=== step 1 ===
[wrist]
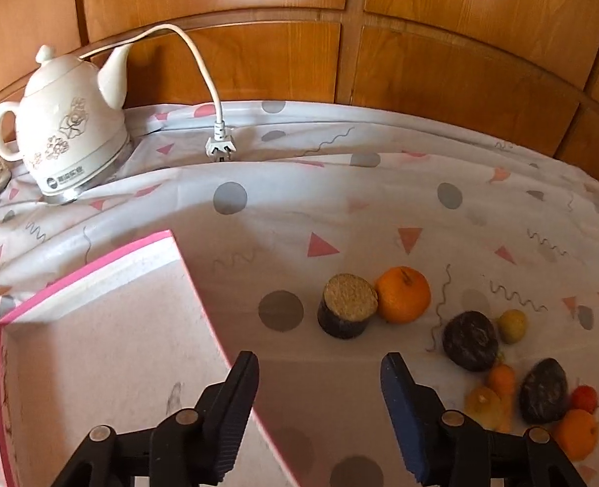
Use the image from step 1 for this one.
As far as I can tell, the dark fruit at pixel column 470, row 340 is 169 mm from the camera.
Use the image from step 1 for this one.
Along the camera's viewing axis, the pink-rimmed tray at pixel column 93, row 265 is 192 mm out.
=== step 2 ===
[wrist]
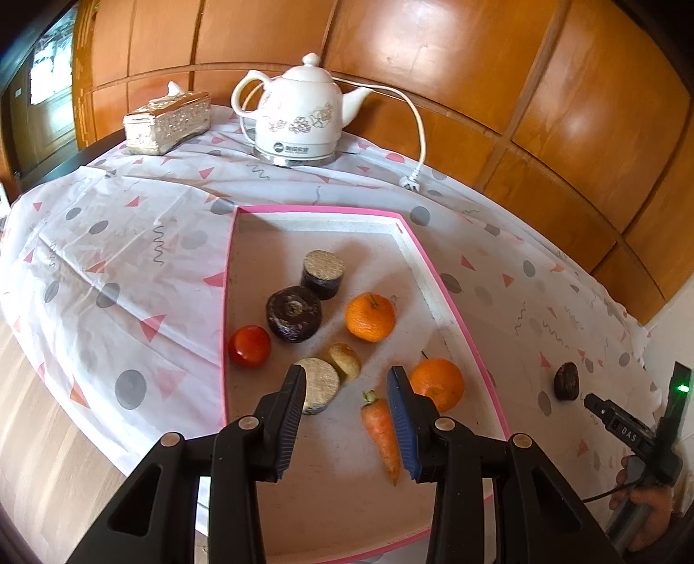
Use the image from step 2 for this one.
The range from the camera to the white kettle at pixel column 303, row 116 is 320 mm.
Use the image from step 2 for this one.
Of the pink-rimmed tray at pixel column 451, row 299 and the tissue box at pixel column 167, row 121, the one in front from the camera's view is the pink-rimmed tray.
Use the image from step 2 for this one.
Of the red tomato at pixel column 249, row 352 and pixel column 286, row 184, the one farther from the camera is pixel column 286, row 184.
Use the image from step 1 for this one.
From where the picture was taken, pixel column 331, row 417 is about 153 mm away.
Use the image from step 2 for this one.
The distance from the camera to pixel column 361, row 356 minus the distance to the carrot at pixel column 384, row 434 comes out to 50 mm.
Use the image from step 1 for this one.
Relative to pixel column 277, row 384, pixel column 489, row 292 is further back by 56 mm.
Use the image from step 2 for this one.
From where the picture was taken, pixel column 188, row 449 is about 65 mm away.
